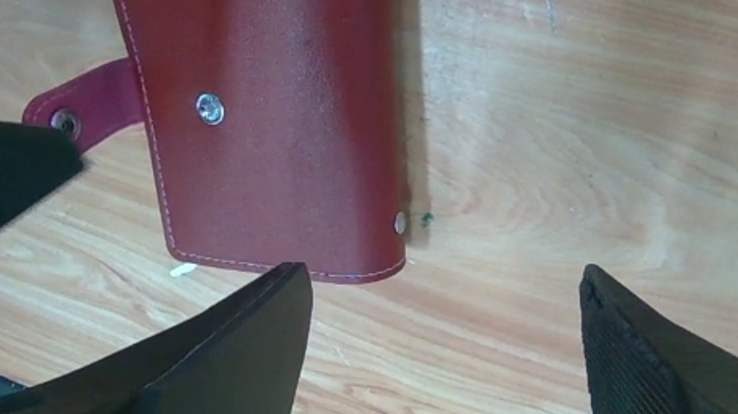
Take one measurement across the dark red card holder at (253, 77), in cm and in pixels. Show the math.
Actual size ≈ 9.4 cm
Edge pixels: (37, 97), (396, 91)
Size in the image = √((396 - 37)² + (97 - 91)²) = 359 px
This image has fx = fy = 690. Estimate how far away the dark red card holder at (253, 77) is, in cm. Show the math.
Distance from the camera = focal length · actual size / size in the image = 690 · 9.4 / 359 = 18.1 cm
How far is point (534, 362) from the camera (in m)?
0.225
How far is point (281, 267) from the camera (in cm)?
13.9
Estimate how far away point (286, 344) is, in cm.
13.0
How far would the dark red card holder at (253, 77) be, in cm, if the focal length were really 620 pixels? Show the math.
Distance from the camera = focal length · actual size / size in the image = 620 · 9.4 / 359 = 16.2 cm
